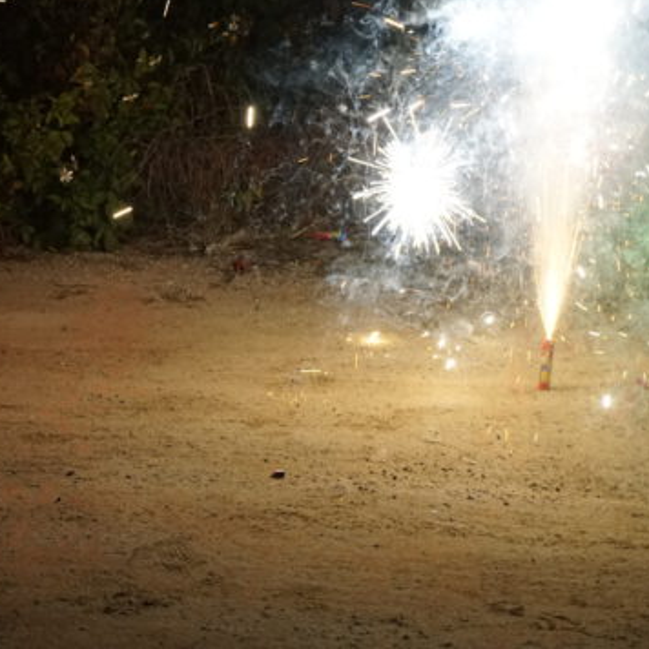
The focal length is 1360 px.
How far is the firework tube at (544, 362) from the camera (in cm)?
653.1
